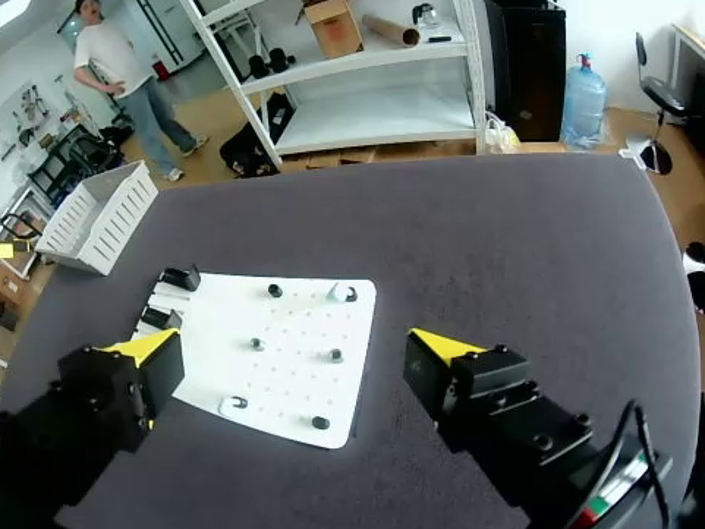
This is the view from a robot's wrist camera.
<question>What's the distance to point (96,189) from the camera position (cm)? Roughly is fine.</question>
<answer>Looks like 58 centimetres.</answer>
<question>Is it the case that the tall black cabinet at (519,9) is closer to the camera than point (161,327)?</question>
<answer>No.</answer>
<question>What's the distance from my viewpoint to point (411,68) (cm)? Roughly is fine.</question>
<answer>Roughly 150 centimetres from the viewpoint.</answer>
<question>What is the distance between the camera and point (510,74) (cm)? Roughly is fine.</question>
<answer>Approximately 110 centimetres.</answer>
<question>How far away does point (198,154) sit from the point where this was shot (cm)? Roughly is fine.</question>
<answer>I'd estimate 215 centimetres.</answer>
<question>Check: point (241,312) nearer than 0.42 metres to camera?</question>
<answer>Yes.</answer>
